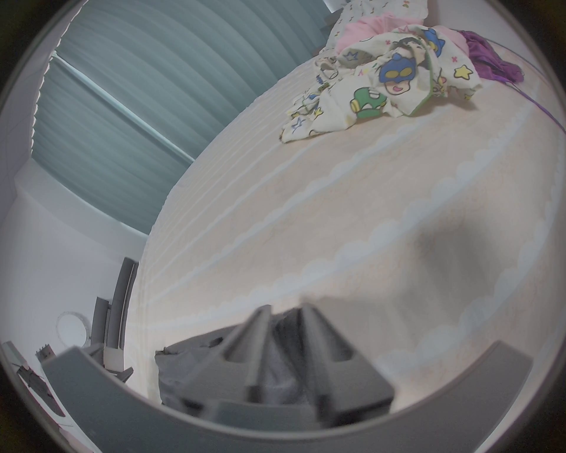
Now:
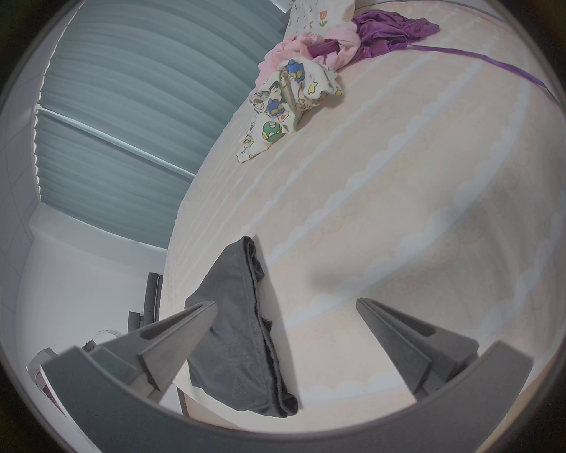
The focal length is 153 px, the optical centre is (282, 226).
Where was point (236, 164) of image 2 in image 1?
[270, 144]
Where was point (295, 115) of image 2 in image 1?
[425, 93]
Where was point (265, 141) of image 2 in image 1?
[353, 114]
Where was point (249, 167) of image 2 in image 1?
[307, 150]
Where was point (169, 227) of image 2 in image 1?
[154, 212]
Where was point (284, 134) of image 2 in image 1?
[384, 114]
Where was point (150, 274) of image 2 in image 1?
[126, 260]
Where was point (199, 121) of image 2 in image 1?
[212, 101]
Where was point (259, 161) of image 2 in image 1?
[332, 143]
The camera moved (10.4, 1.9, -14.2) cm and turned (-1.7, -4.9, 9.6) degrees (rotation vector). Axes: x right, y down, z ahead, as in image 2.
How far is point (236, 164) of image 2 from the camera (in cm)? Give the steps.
Match in image 1: (270, 144)
Lens distortion: too large to triangulate
Depth: about 40.4 cm
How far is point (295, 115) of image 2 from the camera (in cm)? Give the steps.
Match in image 1: (425, 93)
Lens distortion: too large to triangulate
Depth: about 20.6 cm
